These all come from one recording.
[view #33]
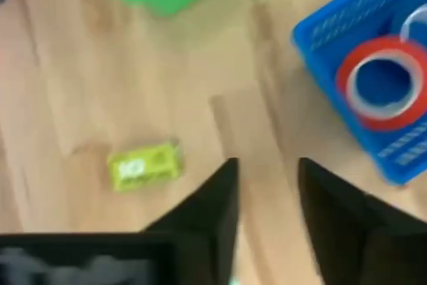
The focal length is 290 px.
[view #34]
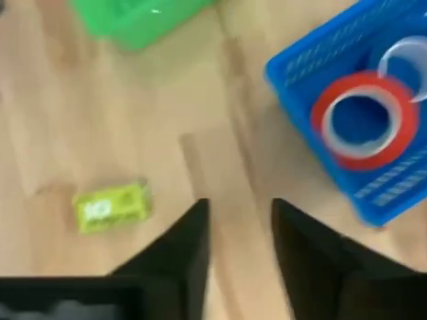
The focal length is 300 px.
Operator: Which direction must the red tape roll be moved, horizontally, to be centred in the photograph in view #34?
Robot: left
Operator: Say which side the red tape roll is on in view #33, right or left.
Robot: right
